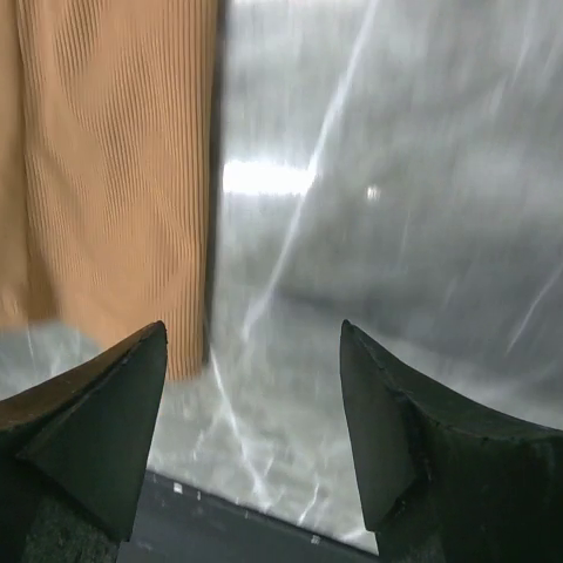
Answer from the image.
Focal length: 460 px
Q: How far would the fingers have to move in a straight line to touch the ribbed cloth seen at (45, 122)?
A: 0.119 m
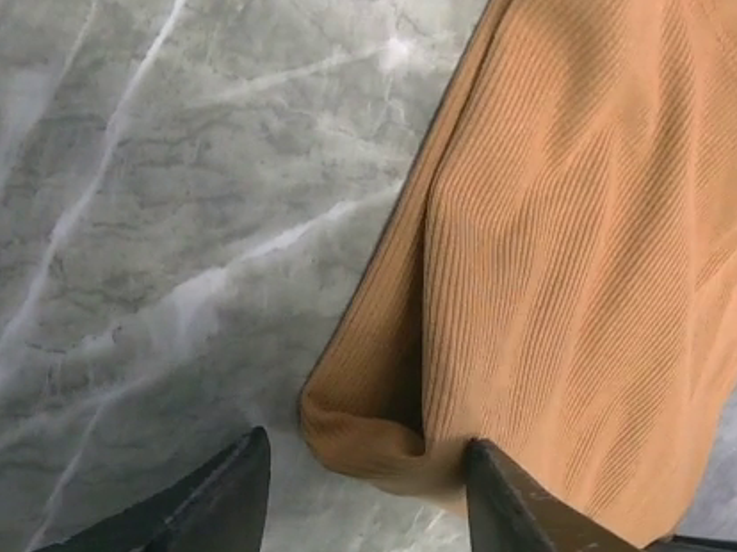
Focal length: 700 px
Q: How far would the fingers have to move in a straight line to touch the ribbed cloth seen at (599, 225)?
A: 0.082 m
